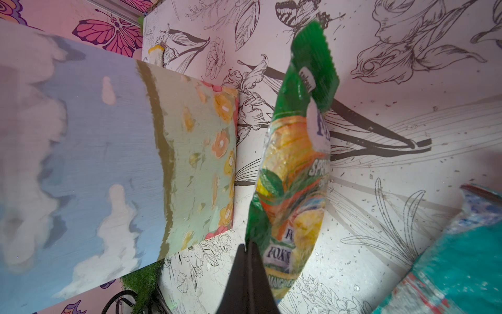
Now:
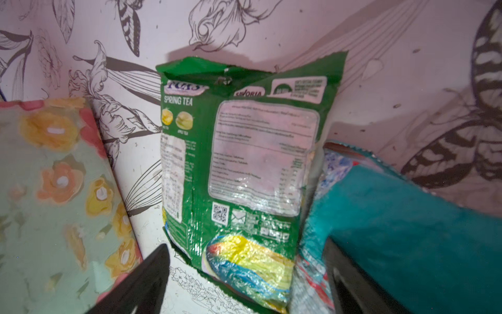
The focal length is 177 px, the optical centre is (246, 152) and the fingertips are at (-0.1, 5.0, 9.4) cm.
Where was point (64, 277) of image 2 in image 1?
[205, 207]
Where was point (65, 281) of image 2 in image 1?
[204, 210]
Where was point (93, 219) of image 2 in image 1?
[224, 176]
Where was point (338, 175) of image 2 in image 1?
[486, 219]
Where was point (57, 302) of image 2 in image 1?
[197, 222]
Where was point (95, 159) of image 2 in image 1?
[233, 135]
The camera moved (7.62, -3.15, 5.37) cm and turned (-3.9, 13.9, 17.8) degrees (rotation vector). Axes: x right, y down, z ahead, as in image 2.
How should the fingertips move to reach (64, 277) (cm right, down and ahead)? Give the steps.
In image 1: (205, 207)
Lens distortion: small
With the camera's turn undone = (205, 207) rotated by (3.9, -13.9, -17.8) degrees = (177, 215)
Disparity in x = 177 - 64 = 113 px
Pixels from centre = 177 - 246 = -69 px
Depth = (focal length * move right - pixels from centre * move ahead) / disparity = (177 * 7.62 - (-69) * 5.37) / 113 = (1348.74 - (-370.53)) / 113 = 1719.27 / 113 = 15.2 cm
Right of the camera: about -15.6 cm
Down from the camera: about 10.0 cm
Offset = (right, down, depth) - fingertips = (-15.6, 10.0, 15.2) - (-0.1, 5.0, 9.4) = (-15.5, 5.0, 5.8) cm
Between the fingers? no
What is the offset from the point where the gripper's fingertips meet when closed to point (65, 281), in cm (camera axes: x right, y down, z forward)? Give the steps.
In image 1: (204, 210)
Lens distortion: small
With the camera's turn undone = (204, 210) rotated by (3.9, -13.9, -17.8) degrees = (177, 218)
Disparity in x = 177 - 65 = 112 px
Pixels from centre = 177 - 246 = -69 px
Depth = (focal length * move right - pixels from centre * move ahead) / disparity = (177 * 7.62 - (-69) * 5.37) / 112 = (1348.74 - (-370.53)) / 112 = 1719.27 / 112 = 15.4 cm
Right of the camera: about -15.8 cm
Down from the camera: about 10.5 cm
Offset = (right, down, depth) - fingertips = (-15.8, 10.5, 15.4) - (-0.1, 5.0, 9.4) = (-15.7, 5.5, 6.0) cm
Between the fingers? no
